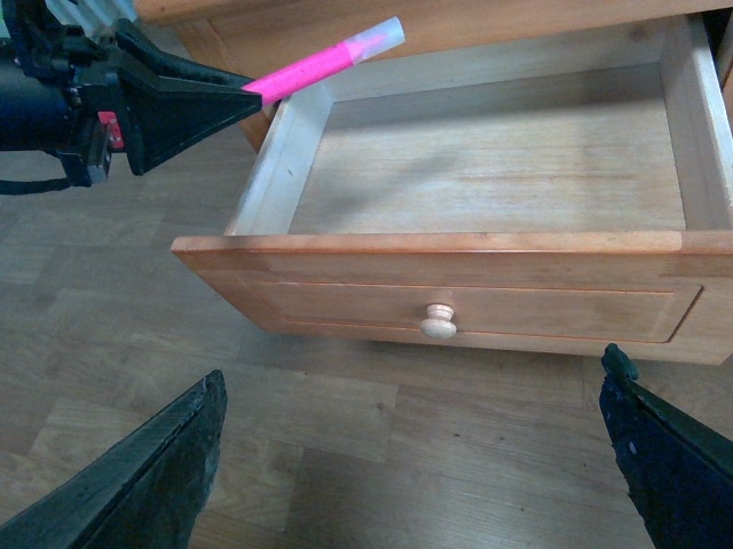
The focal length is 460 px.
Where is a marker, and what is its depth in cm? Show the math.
Position in the image: (326, 60)
Edge pixels: (257, 94), (402, 28)
Size in the image = sqrt((402 - 257)^2 + (94 - 28)^2) = 159 px
Actual size: about 9.6 cm
Distance from the camera = focal length * actual size / size in the image = 460 * 9.6 / 159 = 27.8 cm
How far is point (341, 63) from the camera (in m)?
0.274
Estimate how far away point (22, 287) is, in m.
1.059
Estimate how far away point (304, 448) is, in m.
0.656
